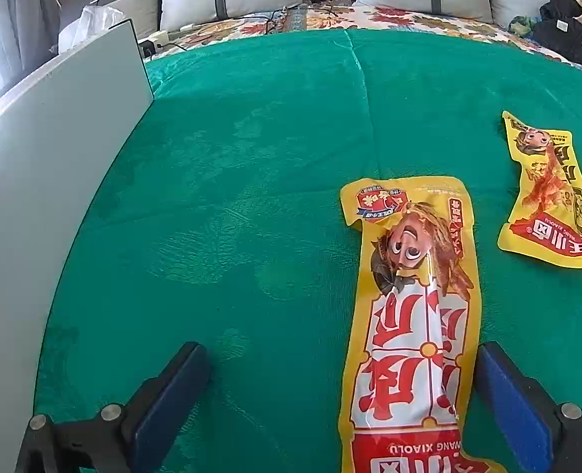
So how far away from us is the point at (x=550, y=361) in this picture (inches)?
3.4 in
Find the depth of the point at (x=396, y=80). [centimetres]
25.0 cm
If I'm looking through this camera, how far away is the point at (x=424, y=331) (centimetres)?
9.2 cm
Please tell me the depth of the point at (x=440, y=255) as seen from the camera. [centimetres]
11.1 cm
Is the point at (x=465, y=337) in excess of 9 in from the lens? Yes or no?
No
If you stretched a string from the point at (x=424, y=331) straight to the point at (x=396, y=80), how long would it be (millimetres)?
244 mm
